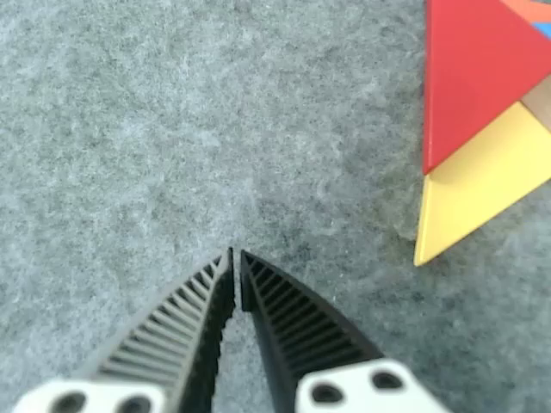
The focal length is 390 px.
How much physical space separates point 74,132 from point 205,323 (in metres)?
0.124

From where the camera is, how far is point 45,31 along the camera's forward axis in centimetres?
18.5

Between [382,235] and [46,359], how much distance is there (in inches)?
5.53

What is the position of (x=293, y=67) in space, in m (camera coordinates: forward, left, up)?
(0.168, -0.008, 0.060)

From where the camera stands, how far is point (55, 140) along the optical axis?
0.172 m

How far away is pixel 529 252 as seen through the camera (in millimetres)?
144

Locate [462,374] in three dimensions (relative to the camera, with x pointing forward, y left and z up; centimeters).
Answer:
(13.7, -6.6, -5.9)

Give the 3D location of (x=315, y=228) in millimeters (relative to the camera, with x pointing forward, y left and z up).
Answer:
(153, -16, -8)

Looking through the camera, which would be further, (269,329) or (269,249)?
(269,249)

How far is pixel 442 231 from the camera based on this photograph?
0.142m

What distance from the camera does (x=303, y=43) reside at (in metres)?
0.170

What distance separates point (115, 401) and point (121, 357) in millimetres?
14

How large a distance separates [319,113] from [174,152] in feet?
0.209

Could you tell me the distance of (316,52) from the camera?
0.168 meters

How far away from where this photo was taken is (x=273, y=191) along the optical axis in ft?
0.517

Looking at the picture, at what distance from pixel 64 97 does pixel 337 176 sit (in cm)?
12.8

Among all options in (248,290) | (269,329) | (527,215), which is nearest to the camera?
(269,329)

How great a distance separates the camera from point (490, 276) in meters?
0.143

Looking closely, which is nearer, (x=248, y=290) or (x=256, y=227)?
(x=248, y=290)

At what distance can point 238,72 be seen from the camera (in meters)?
0.170

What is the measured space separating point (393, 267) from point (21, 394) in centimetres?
15.3

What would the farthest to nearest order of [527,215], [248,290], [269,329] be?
1. [527,215]
2. [248,290]
3. [269,329]
